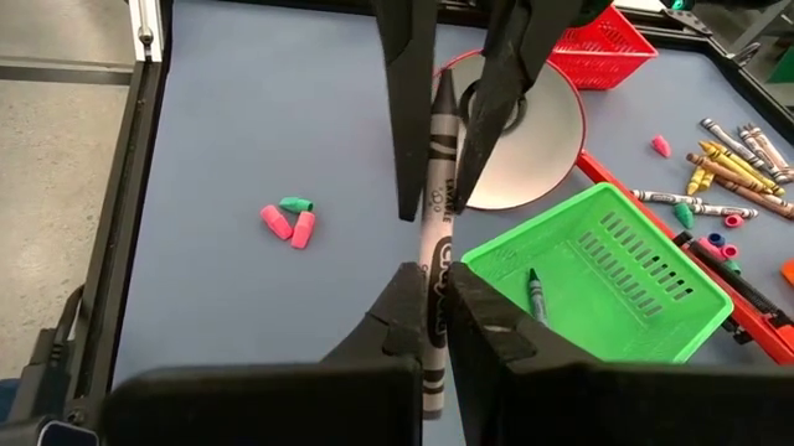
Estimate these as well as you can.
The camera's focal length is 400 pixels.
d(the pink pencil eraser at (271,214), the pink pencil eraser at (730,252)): 38.2 centimeters
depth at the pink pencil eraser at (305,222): 27.3 centimeters
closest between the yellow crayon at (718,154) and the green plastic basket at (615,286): the green plastic basket
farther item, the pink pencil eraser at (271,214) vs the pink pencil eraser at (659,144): the pink pencil eraser at (659,144)
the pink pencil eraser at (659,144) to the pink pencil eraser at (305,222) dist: 38.6 centimeters
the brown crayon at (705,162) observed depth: 41.7 centimeters
